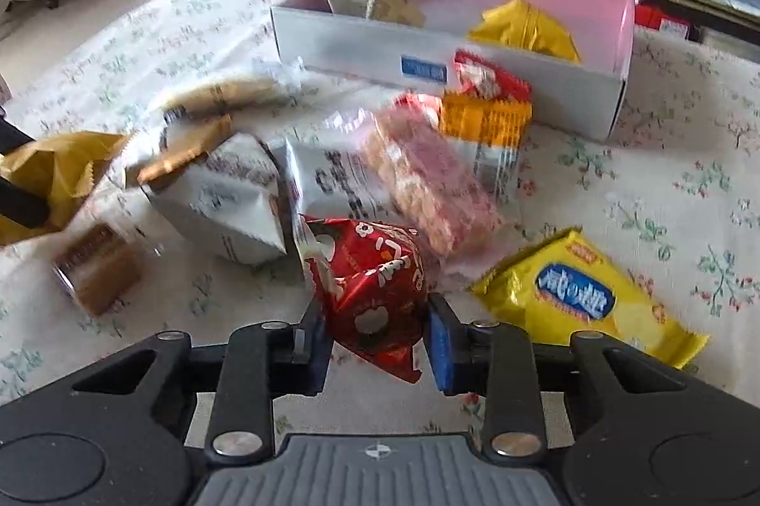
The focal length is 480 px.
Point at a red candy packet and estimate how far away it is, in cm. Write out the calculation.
Position in the image: (365, 271)
Edge pixels: (353, 351), (366, 221)
Apparent size = √((366 − 353)² + (351 − 221)²) = 131 px
True size ≈ 3.7 cm
Distance from the camera = focal length × true size / apparent size = 480 × 3.7 / 131 = 13.6 cm
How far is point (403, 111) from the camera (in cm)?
22.9
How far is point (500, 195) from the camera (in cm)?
23.3
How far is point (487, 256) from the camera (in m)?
0.194
